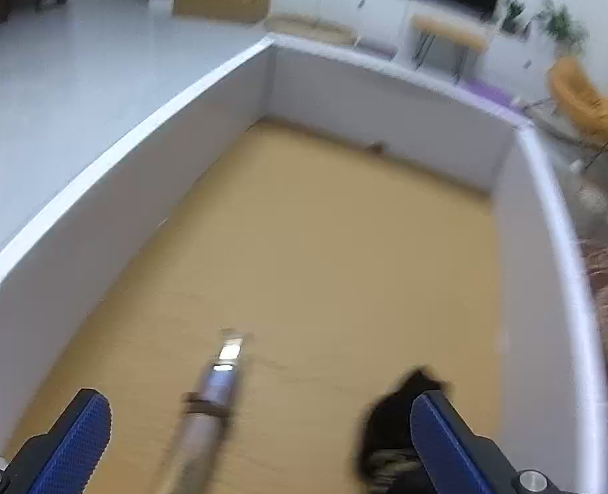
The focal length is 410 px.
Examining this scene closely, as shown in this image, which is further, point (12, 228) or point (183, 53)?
point (183, 53)

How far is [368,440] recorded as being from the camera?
23.6cm

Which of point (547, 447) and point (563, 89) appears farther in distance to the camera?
point (563, 89)

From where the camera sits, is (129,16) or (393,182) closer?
(393,182)

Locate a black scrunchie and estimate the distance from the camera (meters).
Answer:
[389, 460], 0.214 meters

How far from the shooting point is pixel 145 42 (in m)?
2.25

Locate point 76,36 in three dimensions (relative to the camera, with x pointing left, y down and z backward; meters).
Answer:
(1.566, -1.571, -2.334)

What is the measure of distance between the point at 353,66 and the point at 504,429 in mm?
393

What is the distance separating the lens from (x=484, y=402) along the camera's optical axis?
0.28 meters

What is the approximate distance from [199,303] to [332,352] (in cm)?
10.7

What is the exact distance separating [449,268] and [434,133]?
6.84 inches

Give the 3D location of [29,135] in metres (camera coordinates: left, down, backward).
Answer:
(1.133, -0.506, -1.404)

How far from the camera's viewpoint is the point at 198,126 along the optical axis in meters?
0.37

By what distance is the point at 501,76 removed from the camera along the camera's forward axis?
99.98 inches

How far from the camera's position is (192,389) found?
25.2 centimetres

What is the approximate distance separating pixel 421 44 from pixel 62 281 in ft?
9.56

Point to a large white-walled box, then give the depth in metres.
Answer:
(14, 275), 0.186 metres

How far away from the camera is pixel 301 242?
37.0 centimetres

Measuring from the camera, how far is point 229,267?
33.5 centimetres
